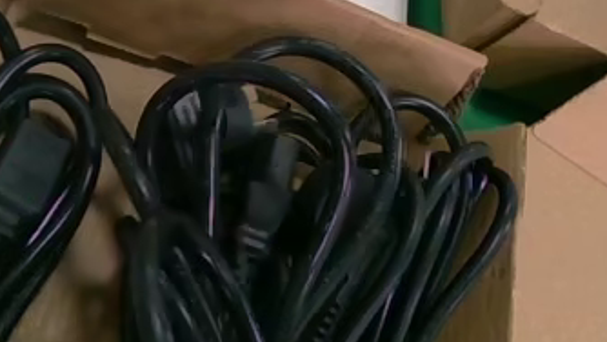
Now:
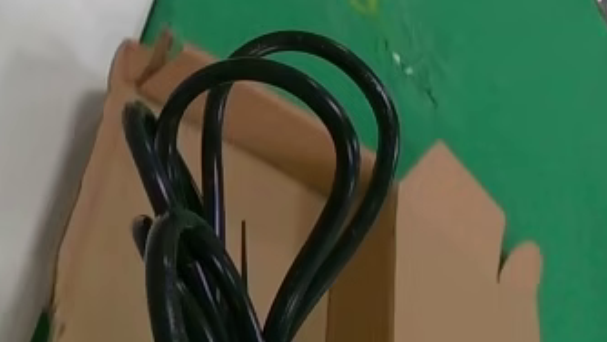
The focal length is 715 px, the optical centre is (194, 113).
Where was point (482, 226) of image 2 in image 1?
out of view
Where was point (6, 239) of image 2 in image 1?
out of view
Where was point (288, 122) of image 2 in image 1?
out of view
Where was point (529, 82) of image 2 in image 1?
out of view
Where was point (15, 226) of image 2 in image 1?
out of view
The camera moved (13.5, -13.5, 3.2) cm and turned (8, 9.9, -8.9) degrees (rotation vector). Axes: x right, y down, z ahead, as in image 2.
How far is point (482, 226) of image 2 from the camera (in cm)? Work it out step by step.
Match in image 1: out of view, so can't triangulate
Depth ~ 54.7 cm
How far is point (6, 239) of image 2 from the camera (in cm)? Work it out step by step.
Match in image 1: out of view, so can't triangulate
Depth ~ 36.6 cm
